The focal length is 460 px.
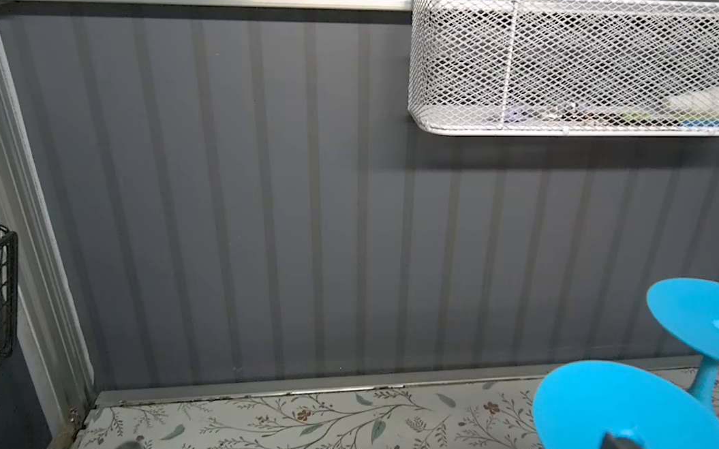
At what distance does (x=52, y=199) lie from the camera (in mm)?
530

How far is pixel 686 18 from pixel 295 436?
0.56 m

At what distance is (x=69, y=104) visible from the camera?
48.6 cm

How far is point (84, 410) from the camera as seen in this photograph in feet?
2.04

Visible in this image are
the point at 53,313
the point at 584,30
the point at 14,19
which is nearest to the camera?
the point at 584,30

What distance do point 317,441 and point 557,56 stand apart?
18.30 inches

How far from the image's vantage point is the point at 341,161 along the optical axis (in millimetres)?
531

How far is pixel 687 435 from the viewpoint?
184mm

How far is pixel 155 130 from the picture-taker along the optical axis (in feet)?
1.65

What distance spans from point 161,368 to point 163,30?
41.6 centimetres

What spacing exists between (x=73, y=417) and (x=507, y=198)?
61.8 cm

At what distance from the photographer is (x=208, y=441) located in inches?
21.73

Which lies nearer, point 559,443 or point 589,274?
point 559,443

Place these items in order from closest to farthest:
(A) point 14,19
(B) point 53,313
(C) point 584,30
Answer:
(C) point 584,30, (A) point 14,19, (B) point 53,313

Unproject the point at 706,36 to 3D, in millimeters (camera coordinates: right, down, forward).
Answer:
(297, -151, 376)

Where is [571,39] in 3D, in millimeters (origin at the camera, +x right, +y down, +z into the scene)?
(182, -149, 381)

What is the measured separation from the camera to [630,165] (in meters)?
0.56

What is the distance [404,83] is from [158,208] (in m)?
0.32

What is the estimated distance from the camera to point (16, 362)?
0.54 metres

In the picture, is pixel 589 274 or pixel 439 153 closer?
pixel 439 153

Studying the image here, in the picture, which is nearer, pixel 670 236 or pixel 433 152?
pixel 433 152

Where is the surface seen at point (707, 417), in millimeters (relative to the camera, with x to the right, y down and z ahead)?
(145, 75, 189)

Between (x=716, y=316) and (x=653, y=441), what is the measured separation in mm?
109
